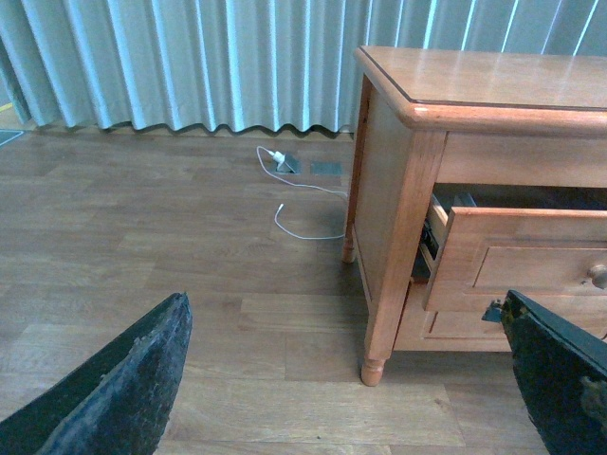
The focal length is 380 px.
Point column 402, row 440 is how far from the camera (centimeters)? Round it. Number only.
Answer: 60
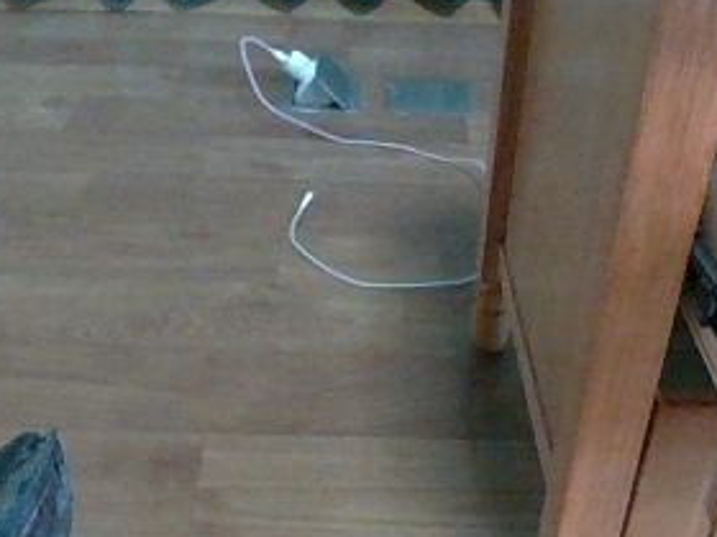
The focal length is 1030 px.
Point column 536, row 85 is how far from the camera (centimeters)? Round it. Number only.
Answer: 72
